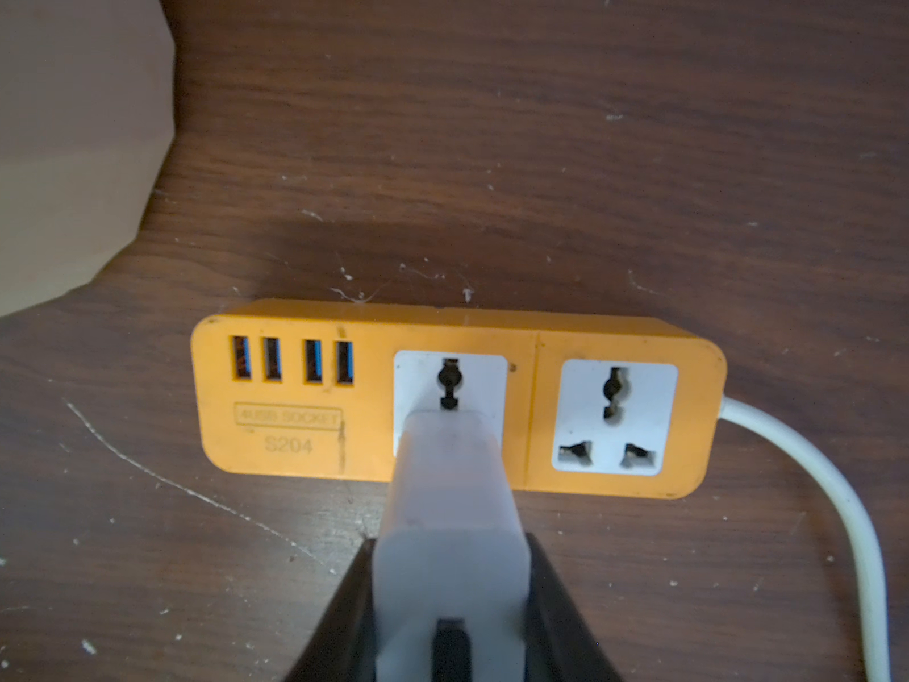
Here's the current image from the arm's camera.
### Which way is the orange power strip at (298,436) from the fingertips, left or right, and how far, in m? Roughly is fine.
left 0.04 m

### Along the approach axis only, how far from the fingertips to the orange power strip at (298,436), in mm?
approximately 32 mm

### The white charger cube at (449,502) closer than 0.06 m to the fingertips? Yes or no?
yes

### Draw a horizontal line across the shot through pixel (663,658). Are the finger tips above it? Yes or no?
yes

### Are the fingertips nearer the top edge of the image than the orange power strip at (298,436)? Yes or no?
no

